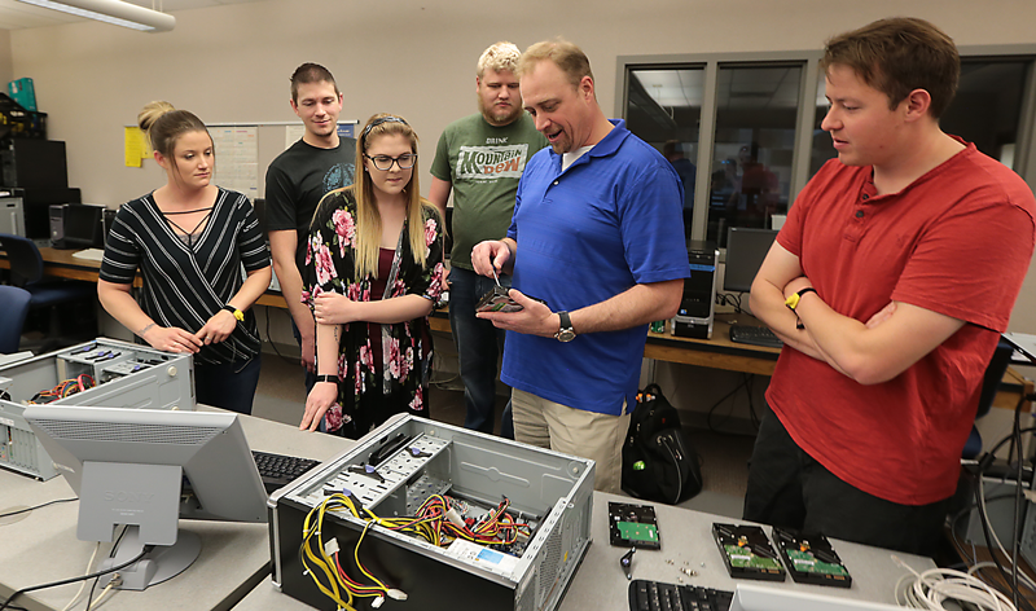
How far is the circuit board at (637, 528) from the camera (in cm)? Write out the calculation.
Endpoints: (609, 526), (658, 526)
True span ≈ 9.5 cm
Span in the image = 658 − 609 = 49 px
Focal length ≈ 580 px
Distance = focal length × true span ÷ span in the image = 580 × 9.5 ÷ 49 = 112.4 cm
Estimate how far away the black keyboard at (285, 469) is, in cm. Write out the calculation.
Endpoints: (251, 452), (319, 462)
True span ≈ 15.4 cm
Span in the image = √((319 − 251)² + (462 − 452)²) = 69 px
Distance = focal length × true span ÷ span in the image = 580 × 15.4 ÷ 69 = 129.4 cm
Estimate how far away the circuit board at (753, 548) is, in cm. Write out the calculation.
Endpoints: (712, 524), (783, 581)
True span ≈ 16.6 cm
Span in the image = √((783 − 712)² + (581 − 524)²) = 91 px
Distance = focal length × true span ÷ span in the image = 580 × 16.6 ÷ 91 = 105.8 cm
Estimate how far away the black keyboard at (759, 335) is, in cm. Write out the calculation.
Endpoints: (729, 336), (782, 342)
True span ≈ 25.2 cm
Span in the image = √((782 − 729)² + (342 − 336)²) = 53 px
Distance = focal length × true span ÷ span in the image = 580 × 25.2 ÷ 53 = 275.8 cm
